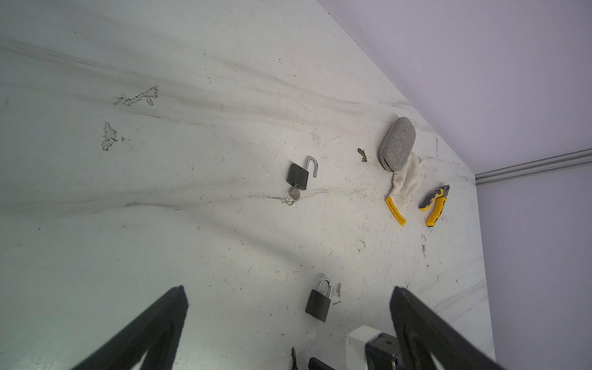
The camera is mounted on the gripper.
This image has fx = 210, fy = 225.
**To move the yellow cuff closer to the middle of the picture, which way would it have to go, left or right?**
Left.

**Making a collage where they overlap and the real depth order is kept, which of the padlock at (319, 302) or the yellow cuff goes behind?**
The yellow cuff.

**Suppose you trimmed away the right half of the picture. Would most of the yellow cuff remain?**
No.

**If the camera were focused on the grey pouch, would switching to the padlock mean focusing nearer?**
Yes.

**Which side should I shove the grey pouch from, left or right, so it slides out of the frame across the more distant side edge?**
Right.

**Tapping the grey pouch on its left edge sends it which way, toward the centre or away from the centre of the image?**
Away from the centre.

